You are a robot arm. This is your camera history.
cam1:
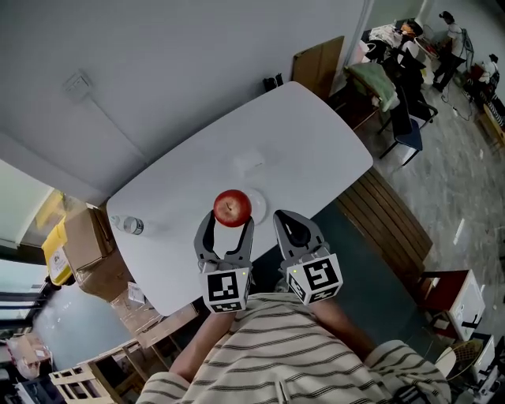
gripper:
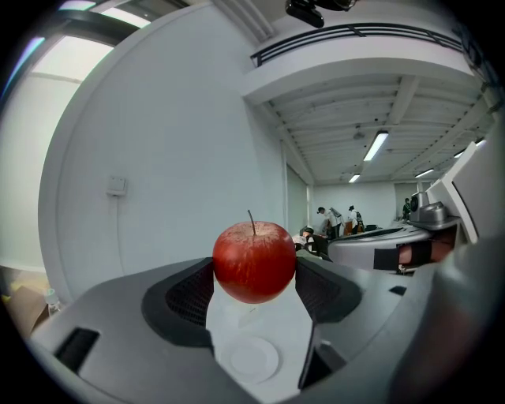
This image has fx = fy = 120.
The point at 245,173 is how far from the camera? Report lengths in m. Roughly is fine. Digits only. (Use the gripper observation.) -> 1.1
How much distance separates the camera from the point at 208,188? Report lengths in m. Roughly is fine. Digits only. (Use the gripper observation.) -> 0.7
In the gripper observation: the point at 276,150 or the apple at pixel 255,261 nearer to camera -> apple at pixel 255,261
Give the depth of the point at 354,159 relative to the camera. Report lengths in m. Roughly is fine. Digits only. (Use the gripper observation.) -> 2.7
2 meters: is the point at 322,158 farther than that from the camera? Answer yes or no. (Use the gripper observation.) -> Yes.
